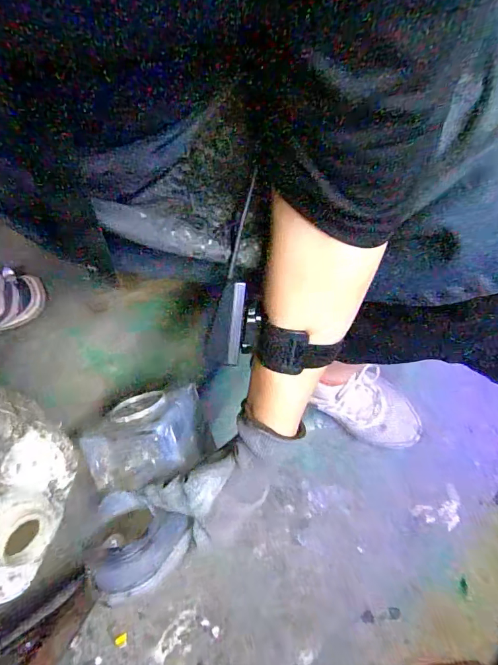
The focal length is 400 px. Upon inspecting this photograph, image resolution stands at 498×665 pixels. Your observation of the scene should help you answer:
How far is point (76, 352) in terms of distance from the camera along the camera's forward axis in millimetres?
652

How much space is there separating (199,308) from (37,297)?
0.863ft

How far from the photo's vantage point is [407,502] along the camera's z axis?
61.0 cm

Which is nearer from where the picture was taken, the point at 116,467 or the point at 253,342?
the point at 253,342

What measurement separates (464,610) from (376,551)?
0.432 feet

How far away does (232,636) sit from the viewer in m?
0.541

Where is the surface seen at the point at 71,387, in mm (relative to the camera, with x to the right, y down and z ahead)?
(-297, 92, 640)

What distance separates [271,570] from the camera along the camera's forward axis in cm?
56.6

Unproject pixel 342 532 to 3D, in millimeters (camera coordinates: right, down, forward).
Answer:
(135, 296, 597)

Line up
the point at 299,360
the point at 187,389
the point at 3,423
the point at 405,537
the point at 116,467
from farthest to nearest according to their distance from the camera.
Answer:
the point at 405,537 > the point at 187,389 > the point at 116,467 > the point at 3,423 > the point at 299,360

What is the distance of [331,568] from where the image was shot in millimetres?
580

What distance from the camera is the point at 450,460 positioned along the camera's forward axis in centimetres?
63.1

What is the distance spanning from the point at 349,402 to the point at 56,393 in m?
0.460

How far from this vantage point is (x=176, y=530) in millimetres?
355

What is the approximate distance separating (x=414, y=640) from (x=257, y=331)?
530mm

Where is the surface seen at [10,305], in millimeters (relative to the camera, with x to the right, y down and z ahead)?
(-360, -40, 576)

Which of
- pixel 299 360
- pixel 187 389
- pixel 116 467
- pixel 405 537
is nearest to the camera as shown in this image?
pixel 299 360

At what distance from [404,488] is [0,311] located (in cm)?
66.0

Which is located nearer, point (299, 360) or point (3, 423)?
point (299, 360)

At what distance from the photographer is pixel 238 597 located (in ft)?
1.819

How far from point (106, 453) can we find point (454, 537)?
0.520 m

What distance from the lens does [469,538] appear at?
0.601 metres

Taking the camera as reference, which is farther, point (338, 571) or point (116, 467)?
point (338, 571)
